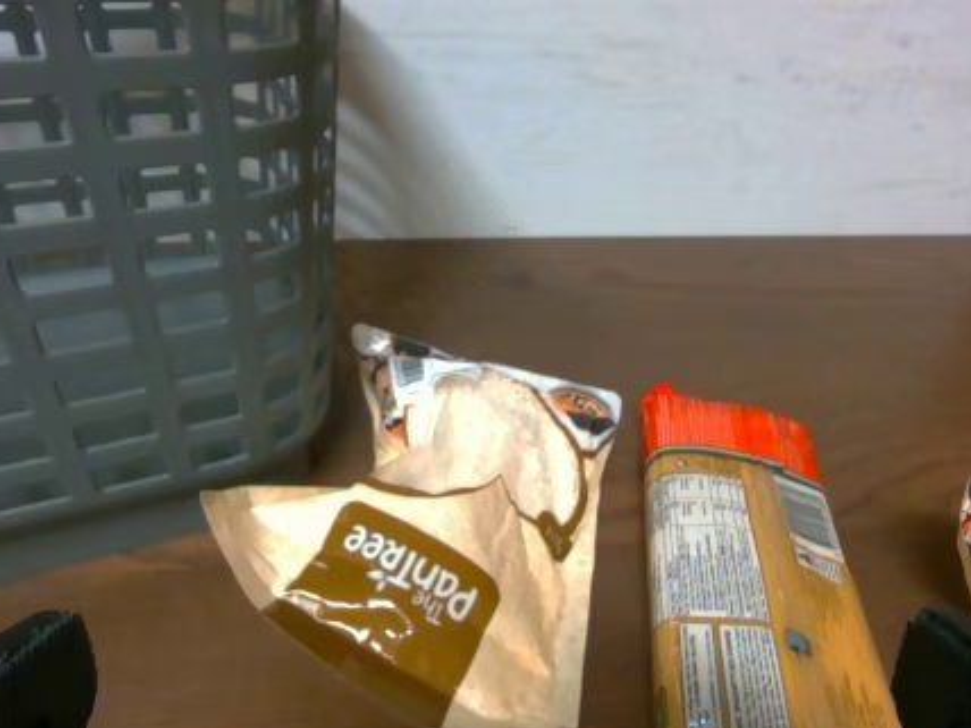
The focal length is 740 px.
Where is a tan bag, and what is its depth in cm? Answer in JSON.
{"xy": [420, 570], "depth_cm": 26.2}
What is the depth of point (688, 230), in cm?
63.7
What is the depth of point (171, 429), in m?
0.290
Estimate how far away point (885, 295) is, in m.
0.560
